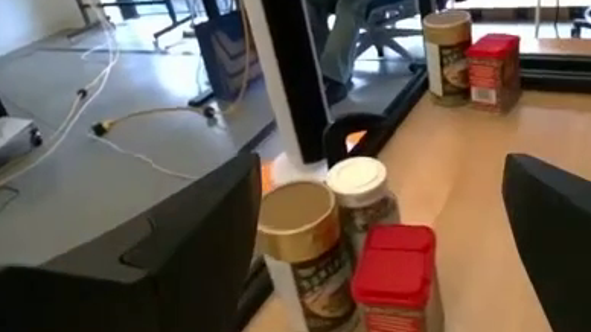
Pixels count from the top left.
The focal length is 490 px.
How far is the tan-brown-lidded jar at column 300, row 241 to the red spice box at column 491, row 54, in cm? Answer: 35.6 centimeters
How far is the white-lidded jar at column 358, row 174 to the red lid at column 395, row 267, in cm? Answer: 7.5 centimeters
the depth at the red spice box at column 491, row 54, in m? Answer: 0.569 meters
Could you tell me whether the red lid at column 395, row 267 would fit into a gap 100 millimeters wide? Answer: Yes
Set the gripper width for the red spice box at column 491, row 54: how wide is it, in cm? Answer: 6.0 centimeters
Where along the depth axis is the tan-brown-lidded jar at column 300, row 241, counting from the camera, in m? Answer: 0.317 meters
